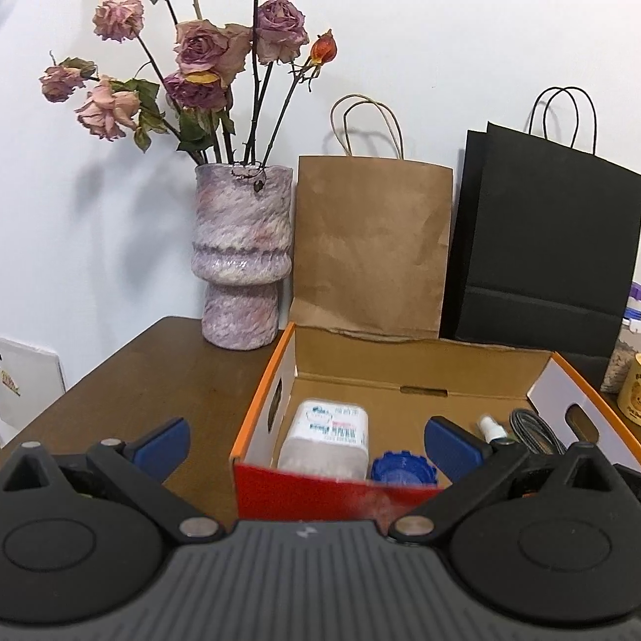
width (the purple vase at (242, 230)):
0.13m
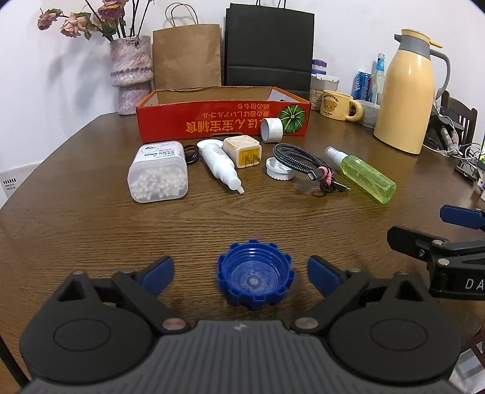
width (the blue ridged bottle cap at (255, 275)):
0.05m
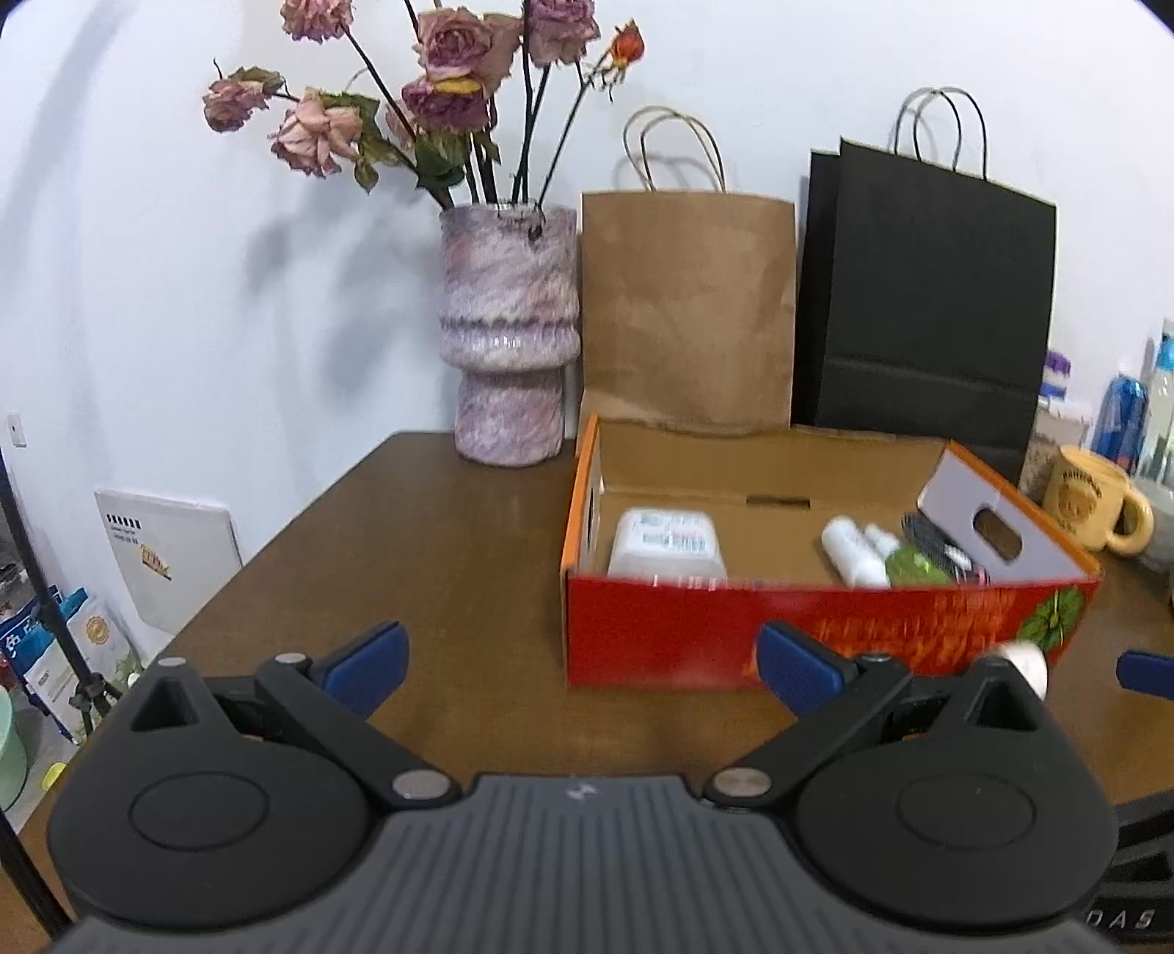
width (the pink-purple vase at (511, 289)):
0.13m
